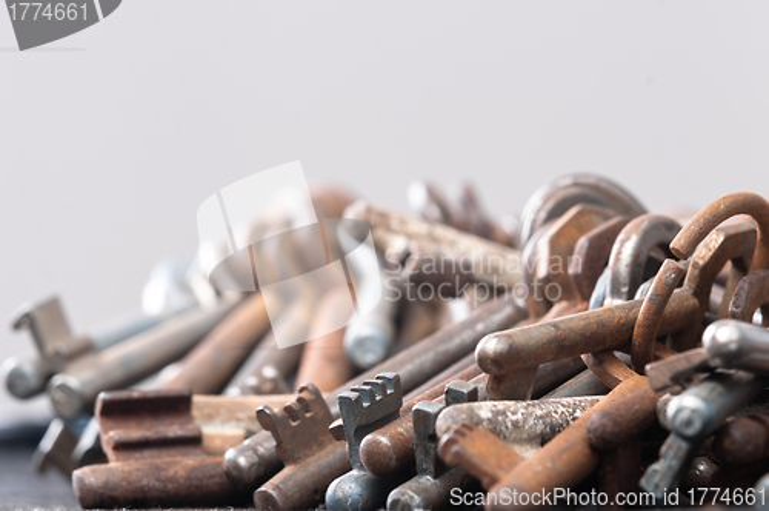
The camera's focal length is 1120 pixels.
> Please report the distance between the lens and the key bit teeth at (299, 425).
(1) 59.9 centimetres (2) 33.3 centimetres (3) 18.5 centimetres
3
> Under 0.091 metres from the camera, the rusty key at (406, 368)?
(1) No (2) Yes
1
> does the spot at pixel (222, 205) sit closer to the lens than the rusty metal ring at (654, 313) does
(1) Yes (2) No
2
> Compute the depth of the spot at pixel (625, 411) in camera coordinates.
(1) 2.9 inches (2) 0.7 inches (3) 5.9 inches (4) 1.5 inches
3
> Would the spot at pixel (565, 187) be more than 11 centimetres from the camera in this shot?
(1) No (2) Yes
2
